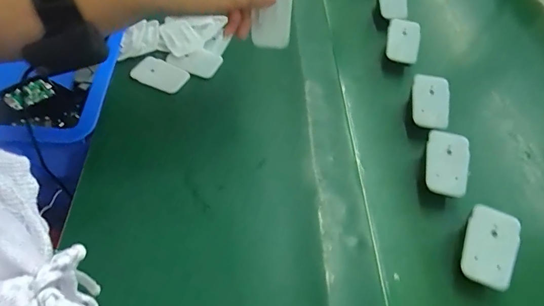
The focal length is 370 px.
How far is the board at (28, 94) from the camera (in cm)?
54.1
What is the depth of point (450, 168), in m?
0.393
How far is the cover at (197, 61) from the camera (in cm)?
50.6
